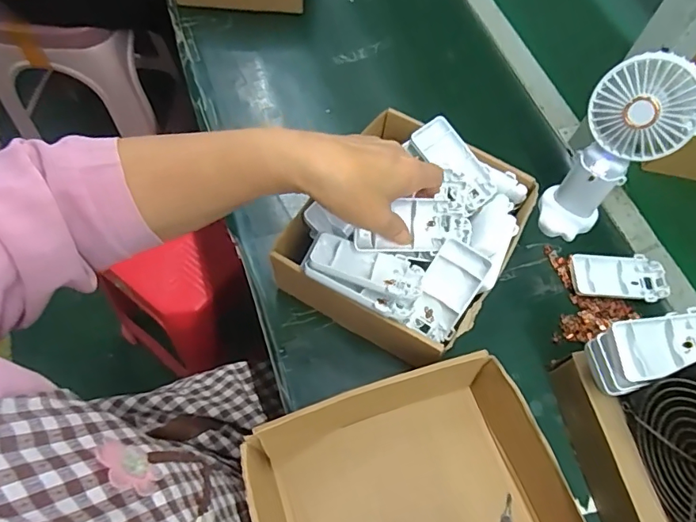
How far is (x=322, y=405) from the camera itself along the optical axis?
0.359 m

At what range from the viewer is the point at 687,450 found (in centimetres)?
32.2

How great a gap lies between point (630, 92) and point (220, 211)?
0.359m

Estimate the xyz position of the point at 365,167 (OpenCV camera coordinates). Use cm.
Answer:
(1.2, -6.6, 34.2)

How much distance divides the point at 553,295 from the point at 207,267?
541mm

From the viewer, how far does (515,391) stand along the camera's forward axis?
14.74 inches

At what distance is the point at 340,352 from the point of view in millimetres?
457

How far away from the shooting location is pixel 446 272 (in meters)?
0.413

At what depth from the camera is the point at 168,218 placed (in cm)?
35.5

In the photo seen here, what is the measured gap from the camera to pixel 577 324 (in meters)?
0.472

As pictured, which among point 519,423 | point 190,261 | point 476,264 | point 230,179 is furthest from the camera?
point 190,261

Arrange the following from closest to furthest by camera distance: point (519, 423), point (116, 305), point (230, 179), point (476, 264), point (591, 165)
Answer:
point (230, 179), point (519, 423), point (476, 264), point (591, 165), point (116, 305)

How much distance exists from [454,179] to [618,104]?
0.510ft

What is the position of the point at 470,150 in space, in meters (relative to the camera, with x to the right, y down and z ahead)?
(0.123, -0.110, 0.486)

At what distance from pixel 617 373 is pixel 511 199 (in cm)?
19.3

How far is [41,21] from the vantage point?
101.1 centimetres

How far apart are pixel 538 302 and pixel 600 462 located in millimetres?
157

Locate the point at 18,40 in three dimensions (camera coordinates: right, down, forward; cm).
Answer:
(-68.8, -45.9, 104.2)

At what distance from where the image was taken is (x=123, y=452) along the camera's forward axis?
27.4cm

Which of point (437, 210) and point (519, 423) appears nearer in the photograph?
point (519, 423)

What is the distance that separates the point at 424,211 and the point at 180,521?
28.9 centimetres

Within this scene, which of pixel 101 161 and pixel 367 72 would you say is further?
pixel 367 72

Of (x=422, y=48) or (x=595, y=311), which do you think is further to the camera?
(x=422, y=48)
